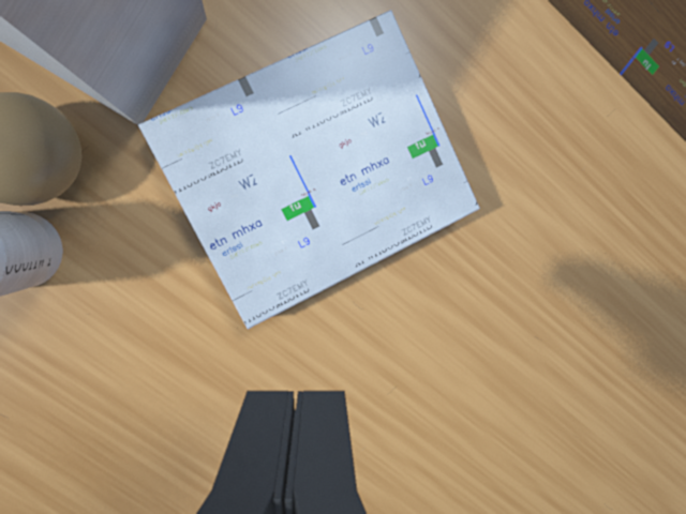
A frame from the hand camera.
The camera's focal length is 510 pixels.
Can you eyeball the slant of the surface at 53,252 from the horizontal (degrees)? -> 89 deg.
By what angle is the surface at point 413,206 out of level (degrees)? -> 0 deg.
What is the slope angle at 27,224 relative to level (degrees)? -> 90 deg.
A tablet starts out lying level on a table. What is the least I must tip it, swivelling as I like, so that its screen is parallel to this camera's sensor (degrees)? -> 10 deg.
